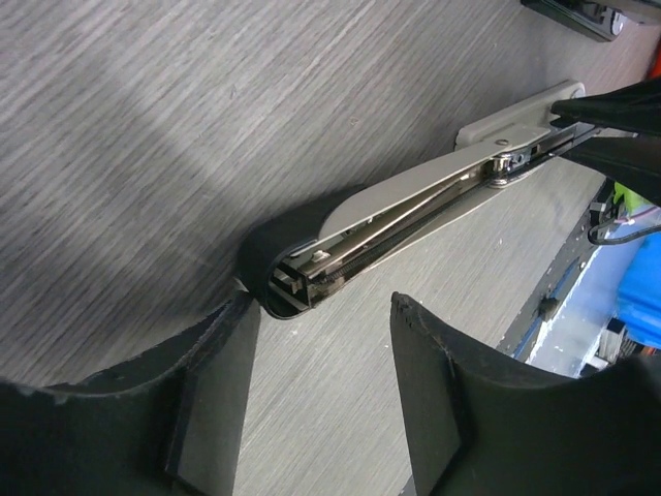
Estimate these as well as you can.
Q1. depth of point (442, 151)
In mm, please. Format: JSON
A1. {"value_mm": 206}

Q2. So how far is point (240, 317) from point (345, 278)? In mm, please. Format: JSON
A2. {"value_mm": 41}

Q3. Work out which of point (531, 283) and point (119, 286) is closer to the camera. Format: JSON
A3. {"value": "point (119, 286)"}

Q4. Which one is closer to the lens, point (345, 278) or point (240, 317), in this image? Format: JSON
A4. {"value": "point (240, 317)"}

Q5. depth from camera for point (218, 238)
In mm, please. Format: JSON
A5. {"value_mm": 135}

